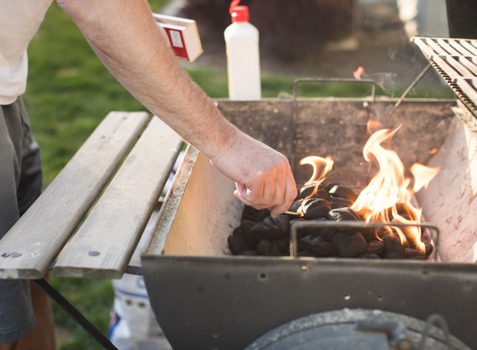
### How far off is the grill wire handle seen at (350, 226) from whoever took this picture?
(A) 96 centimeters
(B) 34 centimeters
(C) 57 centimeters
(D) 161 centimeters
A

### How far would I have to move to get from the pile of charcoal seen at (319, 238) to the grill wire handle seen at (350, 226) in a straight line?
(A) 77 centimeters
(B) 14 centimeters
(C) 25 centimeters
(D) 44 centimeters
C

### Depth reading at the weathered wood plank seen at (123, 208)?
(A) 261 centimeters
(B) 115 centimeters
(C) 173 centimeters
B

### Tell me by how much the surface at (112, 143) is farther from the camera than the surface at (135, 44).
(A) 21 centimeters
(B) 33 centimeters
B

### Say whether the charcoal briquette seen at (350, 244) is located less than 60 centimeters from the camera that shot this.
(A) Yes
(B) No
B

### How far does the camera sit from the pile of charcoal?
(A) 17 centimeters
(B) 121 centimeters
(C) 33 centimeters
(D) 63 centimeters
B

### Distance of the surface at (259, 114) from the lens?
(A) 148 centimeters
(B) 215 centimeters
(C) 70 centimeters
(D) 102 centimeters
A

